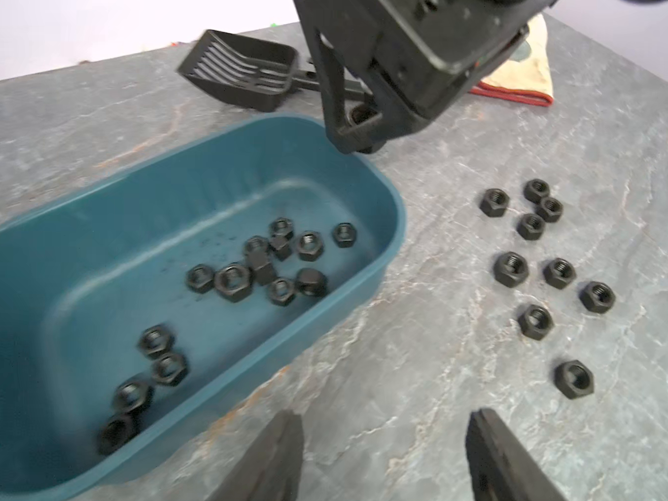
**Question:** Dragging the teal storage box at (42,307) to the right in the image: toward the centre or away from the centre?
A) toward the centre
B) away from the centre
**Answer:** A

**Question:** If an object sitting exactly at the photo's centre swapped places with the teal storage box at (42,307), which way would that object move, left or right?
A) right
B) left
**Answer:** B

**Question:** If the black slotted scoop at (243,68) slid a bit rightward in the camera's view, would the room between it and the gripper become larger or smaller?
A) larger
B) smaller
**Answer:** B

